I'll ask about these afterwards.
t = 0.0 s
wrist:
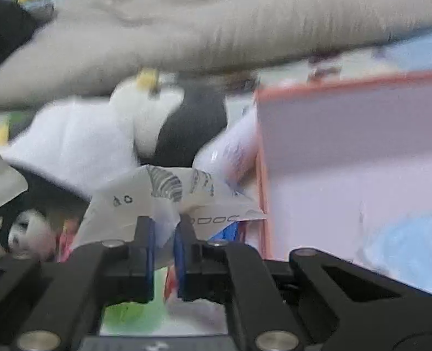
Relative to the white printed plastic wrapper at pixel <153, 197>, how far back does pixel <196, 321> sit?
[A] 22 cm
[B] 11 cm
A
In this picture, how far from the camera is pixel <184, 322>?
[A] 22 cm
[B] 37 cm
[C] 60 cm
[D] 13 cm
B
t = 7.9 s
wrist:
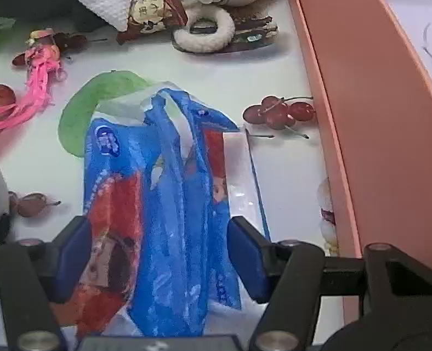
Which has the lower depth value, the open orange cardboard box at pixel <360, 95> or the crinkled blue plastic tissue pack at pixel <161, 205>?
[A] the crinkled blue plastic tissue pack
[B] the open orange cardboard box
A
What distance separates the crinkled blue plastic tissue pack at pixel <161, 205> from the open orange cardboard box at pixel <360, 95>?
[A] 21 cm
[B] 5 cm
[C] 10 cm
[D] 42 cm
C
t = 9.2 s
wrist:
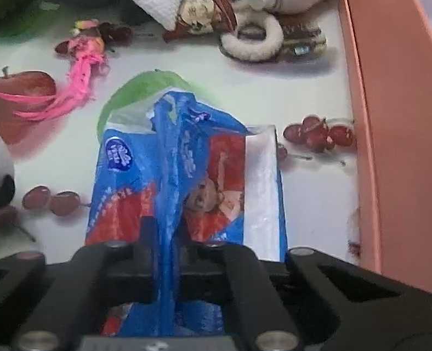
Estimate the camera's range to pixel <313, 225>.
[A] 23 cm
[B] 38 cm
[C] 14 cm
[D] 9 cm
A
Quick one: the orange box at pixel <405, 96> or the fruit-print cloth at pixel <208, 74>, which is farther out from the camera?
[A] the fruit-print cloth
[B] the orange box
A
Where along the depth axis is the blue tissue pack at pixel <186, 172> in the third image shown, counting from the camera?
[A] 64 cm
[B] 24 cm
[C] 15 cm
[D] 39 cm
C
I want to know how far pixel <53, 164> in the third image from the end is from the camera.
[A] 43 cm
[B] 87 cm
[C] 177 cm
A
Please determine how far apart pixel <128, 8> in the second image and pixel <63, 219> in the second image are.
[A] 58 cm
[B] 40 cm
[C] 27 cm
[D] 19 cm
D
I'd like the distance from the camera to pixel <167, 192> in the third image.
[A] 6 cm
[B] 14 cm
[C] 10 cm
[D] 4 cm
B
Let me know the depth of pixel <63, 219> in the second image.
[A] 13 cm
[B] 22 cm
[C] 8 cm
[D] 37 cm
B
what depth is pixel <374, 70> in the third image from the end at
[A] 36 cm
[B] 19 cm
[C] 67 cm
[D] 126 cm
C
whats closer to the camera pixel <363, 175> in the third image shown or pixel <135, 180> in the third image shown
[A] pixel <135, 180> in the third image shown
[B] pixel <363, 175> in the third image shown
A
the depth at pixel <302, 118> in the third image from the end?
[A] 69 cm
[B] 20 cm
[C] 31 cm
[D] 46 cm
D
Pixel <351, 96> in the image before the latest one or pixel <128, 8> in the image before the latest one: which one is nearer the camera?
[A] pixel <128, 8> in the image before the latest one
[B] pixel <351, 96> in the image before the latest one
B
